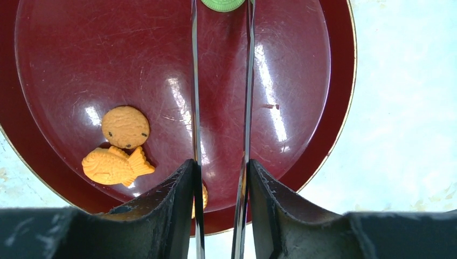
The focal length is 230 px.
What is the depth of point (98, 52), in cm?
20.1
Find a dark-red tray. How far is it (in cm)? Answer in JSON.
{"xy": [302, 108], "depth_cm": 22.5}
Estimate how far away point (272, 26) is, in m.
0.202
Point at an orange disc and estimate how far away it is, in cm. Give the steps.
Location: (125, 127)
Opposite edges: (110, 110), (141, 144)
Span in pixels = √((141 − 110)² + (144 − 110)²) = 46 px
Actual span ≈ 4.2 cm
Distance from the camera = focal length × actual span / span in pixels = 230 × 4.2 / 46 = 21.0 cm
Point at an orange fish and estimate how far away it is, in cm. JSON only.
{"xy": [116, 164], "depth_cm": 21.6}
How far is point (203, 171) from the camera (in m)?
0.239
